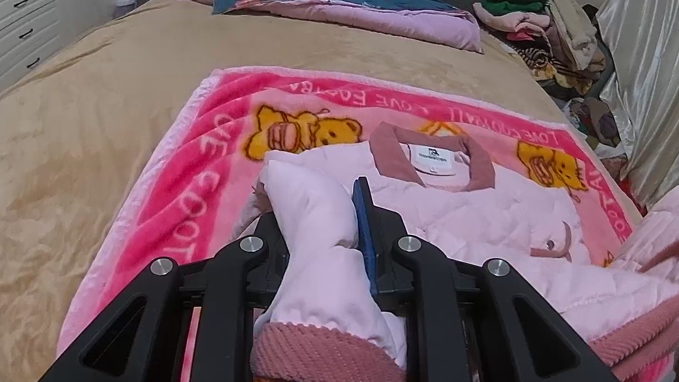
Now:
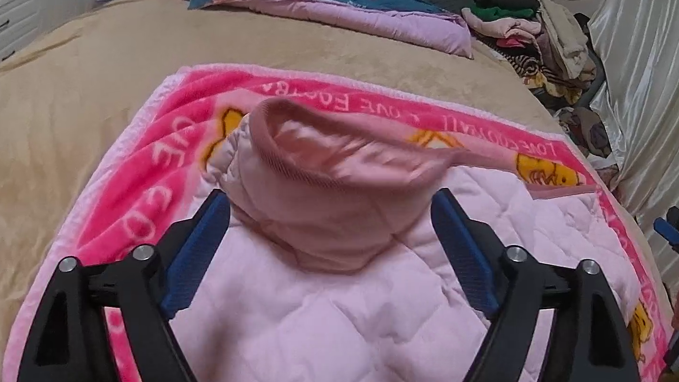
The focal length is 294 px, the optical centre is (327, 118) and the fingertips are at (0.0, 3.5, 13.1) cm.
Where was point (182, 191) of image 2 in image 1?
[228, 175]
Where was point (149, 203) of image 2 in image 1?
[201, 185]
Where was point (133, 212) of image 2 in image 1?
[187, 193]
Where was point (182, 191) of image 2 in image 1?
[228, 174]
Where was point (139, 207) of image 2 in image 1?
[192, 189]
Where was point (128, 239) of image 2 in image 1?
[185, 214]
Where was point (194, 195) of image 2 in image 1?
[238, 177]
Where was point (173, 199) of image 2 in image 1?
[220, 181]
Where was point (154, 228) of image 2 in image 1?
[206, 205]
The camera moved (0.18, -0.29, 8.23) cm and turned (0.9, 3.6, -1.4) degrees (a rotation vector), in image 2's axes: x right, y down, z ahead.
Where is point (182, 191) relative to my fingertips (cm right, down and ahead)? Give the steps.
Same point in image 1: (228, 175)
Lens distortion: too large to triangulate
Estimated depth ≈ 32.1 cm
Right of the camera ≈ -17.8 cm
Down from the camera ≈ 9.0 cm
Offset = (right, down, depth) - fingertips = (-17.8, 9.0, 32.1) - (0.0, 3.5, 13.1) = (-17.8, 5.5, 19.0) cm
Between the fingers? no
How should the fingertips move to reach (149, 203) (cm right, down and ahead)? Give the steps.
Same point in image 1: (201, 185)
Lens distortion: too large to triangulate
Estimated depth ≈ 28.7 cm
Right of the camera ≈ -20.8 cm
Down from the camera ≈ 10.0 cm
Offset = (right, down, depth) - fingertips = (-20.8, 10.0, 28.7) - (0.0, 3.5, 13.1) = (-20.8, 6.5, 15.6) cm
Between the fingers? no
